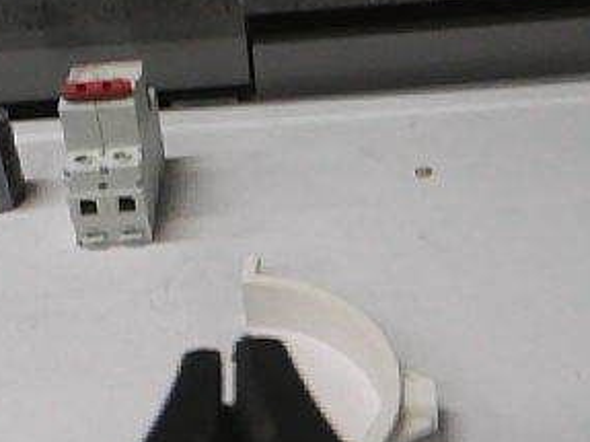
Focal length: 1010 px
Input: depth of pixel (103,397)
Output: 383 mm.
Input: Looking at this photo, what's the depth of pixel (146,60)?
Output: 567 mm.
Input: Along the optical axis, what's the offset from pixel (3,212) to pixel (475,66)?
Output: 77 mm.
Input: Pixel (124,210) — depth?
Output: 455 mm.
Input: Tell me the distance from the viewpoint to pixel (31,251).
Output: 466 mm.
Input: How far back from the lens is pixel (467,70)?
Output: 573 mm.
Input: Next, the distance between pixel (124,210) and pixel (103,397).
Output: 101 mm.
Input: If you stretched a string from pixel (31,251) straight to pixel (467,70), how long would it be?
Output: 263 mm.
